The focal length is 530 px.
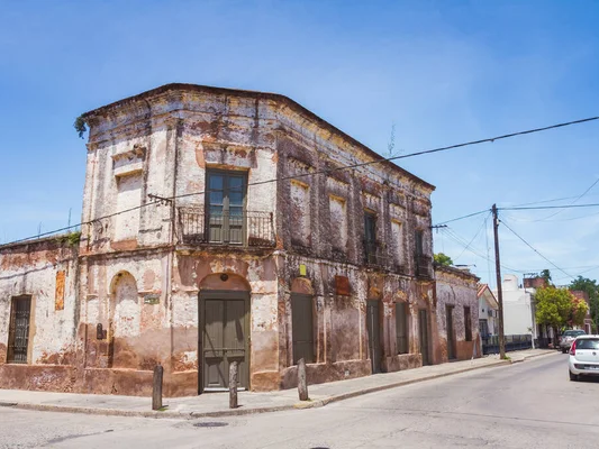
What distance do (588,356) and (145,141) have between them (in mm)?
14884

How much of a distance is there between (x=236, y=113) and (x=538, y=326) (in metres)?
44.4

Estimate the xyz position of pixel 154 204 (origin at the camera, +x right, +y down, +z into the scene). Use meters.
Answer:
(-4.06, -0.55, 14.69)

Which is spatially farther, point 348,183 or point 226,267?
point 348,183

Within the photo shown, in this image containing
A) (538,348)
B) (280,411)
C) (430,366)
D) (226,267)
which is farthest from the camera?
(538,348)

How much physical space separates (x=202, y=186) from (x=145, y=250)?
7.80 feet

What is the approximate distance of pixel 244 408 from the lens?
1157 centimetres

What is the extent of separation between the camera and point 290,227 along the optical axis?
16.0m

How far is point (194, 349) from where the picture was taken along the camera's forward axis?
45.2ft

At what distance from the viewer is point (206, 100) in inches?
598

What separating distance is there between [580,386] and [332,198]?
374 inches

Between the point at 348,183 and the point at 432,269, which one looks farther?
the point at 432,269

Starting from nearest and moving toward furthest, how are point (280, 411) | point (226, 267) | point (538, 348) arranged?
1. point (280, 411)
2. point (226, 267)
3. point (538, 348)

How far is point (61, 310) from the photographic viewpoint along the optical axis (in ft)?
52.6

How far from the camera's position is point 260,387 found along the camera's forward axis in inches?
556

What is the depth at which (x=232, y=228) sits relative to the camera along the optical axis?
15.0 m

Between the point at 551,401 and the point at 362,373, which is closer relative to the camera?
the point at 551,401

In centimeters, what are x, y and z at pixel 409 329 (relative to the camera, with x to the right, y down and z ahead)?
(464, 443, 2225)

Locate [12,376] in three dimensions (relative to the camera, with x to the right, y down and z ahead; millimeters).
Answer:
(-8994, 4778, 16392)

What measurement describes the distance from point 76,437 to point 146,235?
668 cm

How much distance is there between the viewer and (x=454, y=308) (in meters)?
27.1

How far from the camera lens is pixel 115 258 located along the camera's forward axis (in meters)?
15.1

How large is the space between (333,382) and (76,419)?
7.93 meters
